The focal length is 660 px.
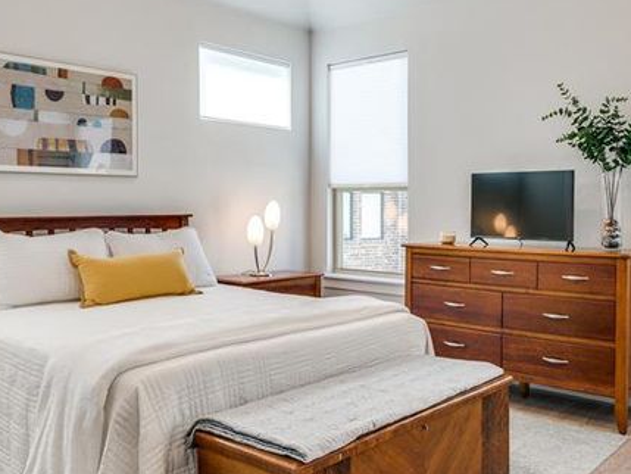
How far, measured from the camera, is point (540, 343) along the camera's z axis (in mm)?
3862

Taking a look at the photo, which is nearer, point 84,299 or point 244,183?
point 84,299

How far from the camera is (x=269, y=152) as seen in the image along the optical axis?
222 inches

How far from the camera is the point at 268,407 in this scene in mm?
2397

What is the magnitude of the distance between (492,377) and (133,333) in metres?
1.46

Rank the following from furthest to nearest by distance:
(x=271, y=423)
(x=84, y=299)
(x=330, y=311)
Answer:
(x=84, y=299), (x=330, y=311), (x=271, y=423)

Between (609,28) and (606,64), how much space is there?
223 mm

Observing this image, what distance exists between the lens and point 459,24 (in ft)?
15.6

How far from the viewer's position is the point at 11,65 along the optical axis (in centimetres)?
417

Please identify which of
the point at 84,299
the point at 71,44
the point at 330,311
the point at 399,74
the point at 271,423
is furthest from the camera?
the point at 399,74

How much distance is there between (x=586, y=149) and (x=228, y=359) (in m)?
2.51

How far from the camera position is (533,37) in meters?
4.34

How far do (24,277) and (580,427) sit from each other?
3.14 meters

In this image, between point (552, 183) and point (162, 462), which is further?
point (552, 183)

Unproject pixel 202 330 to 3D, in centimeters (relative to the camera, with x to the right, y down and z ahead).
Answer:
(-44, 37, 277)

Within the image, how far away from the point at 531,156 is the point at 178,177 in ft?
8.37

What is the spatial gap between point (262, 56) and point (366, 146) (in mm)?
1127

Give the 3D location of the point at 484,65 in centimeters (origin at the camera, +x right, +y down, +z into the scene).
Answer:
(123, -124, 464)

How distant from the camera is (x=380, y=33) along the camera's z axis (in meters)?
5.31

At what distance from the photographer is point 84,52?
4.50 m

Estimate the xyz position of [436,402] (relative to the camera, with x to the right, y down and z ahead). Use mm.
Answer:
(457, 617, 2462)

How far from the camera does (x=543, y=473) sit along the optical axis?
3051mm

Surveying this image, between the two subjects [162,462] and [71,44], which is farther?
[71,44]
